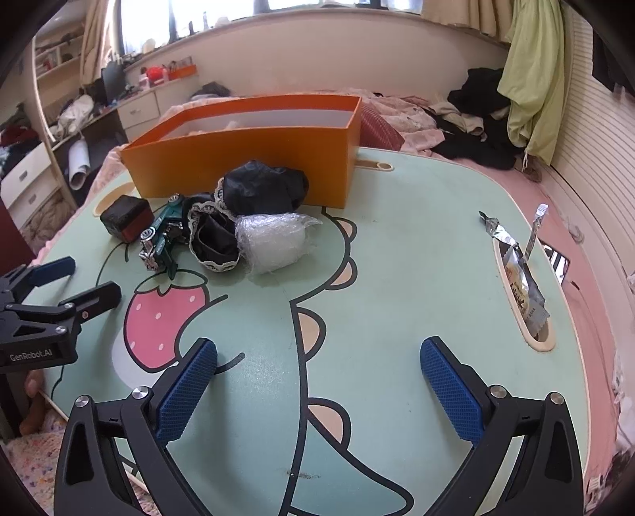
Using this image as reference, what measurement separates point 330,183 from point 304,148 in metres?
0.034

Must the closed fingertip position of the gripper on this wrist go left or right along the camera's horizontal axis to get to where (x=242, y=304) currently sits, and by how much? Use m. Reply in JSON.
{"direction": "left", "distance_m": 0.045}

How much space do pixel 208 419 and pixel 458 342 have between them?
0.136 metres

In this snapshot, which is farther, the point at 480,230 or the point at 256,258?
the point at 480,230

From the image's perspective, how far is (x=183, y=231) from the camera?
153 mm

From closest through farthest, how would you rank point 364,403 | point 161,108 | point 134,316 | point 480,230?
1. point 364,403
2. point 134,316
3. point 480,230
4. point 161,108

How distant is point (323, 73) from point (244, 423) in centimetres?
146.8

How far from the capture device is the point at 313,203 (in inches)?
7.61

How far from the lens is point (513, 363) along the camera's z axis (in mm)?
102

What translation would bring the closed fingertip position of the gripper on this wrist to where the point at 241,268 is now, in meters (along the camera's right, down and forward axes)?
(-0.051, -0.038, 0.025)

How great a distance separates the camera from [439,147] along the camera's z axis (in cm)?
68.6

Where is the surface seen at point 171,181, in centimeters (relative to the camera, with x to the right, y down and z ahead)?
(-14.5, -8.7, 20.0)

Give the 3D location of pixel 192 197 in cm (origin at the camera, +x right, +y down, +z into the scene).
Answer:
(-8.5, -4.9, 14.6)

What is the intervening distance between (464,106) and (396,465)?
1.341 meters

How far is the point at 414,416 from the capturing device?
0.305ft

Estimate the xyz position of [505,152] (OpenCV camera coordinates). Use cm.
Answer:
(75.6, -47.6, 68.7)

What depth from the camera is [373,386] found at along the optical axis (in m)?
0.104

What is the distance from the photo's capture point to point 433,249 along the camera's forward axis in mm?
162

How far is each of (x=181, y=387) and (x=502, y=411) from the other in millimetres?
108

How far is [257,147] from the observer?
158 millimetres

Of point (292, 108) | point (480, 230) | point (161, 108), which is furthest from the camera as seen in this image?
point (161, 108)

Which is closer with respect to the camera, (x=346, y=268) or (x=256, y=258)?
(x=256, y=258)

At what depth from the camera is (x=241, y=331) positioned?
0.409 feet

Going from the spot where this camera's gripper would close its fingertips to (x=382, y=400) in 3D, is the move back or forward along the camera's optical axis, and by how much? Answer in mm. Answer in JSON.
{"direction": "back", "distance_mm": 30}

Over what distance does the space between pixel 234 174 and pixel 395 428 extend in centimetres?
16.7

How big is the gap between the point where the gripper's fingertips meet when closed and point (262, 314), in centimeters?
3.4
